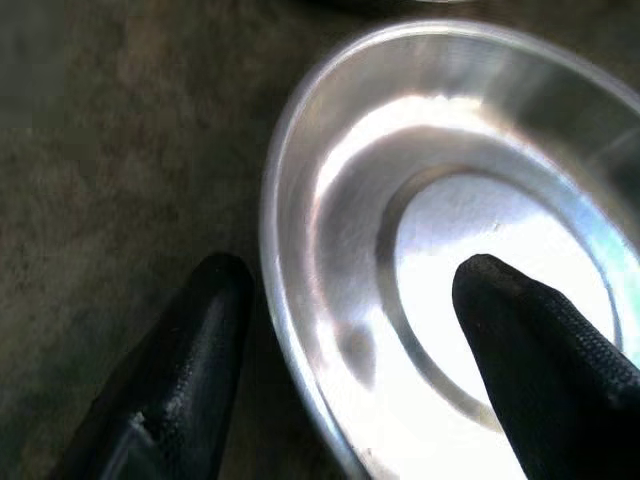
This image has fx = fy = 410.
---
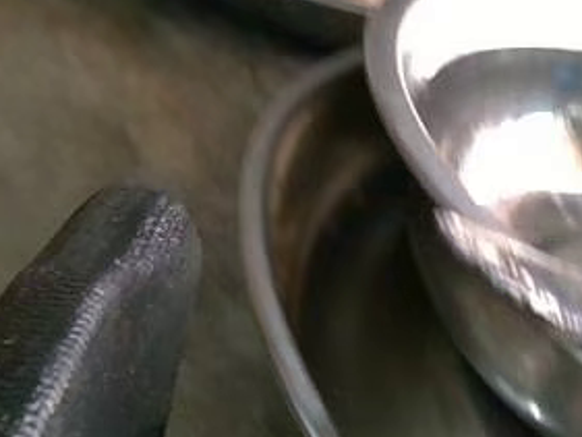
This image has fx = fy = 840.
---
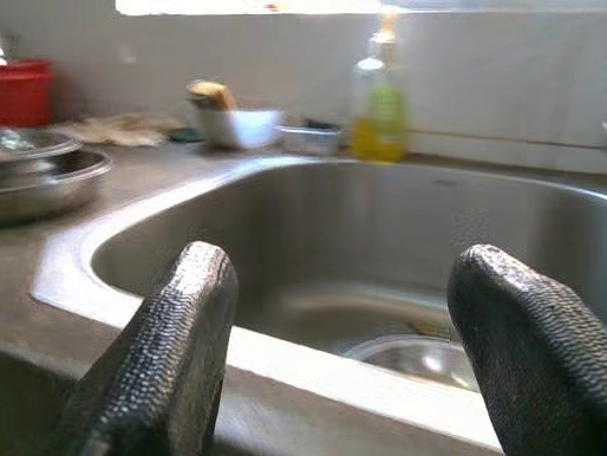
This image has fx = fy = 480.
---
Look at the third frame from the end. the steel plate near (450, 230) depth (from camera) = 145 mm.
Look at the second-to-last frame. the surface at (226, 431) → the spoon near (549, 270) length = 59 mm.
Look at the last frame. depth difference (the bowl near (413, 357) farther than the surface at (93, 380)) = 372 mm.
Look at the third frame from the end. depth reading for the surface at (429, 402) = 116 mm.
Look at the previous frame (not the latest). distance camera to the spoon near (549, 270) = 113 mm.
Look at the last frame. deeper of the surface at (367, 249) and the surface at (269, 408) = The surface at (367, 249).
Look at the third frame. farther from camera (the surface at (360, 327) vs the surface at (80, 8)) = The surface at (80, 8).
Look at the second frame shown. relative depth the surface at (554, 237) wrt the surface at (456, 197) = 71 mm.
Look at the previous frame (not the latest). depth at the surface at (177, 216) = 94 mm.
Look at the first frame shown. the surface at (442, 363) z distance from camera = 121 mm.
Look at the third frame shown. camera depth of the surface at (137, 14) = 817 mm.
